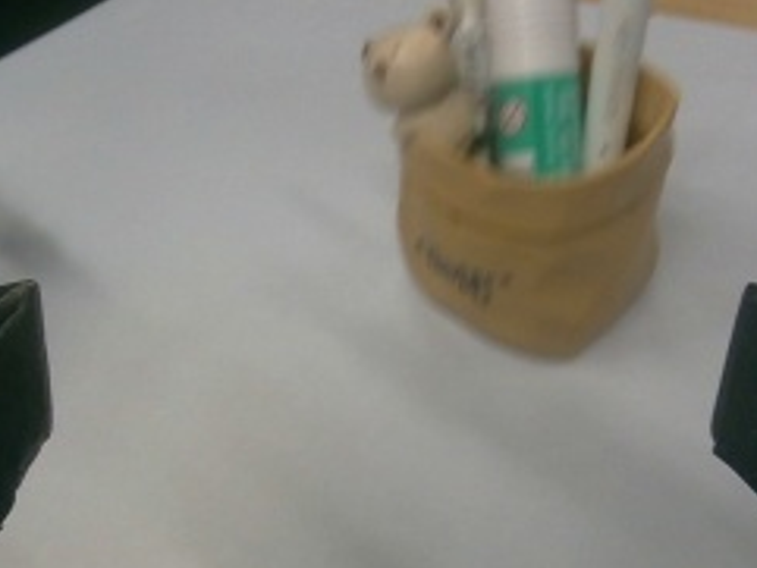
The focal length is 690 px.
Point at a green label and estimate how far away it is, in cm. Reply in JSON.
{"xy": [535, 105], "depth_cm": 19.7}
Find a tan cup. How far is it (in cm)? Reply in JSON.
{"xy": [529, 252], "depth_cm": 19.0}
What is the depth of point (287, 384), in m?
0.24
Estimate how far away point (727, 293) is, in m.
0.23
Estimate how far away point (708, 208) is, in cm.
25.3
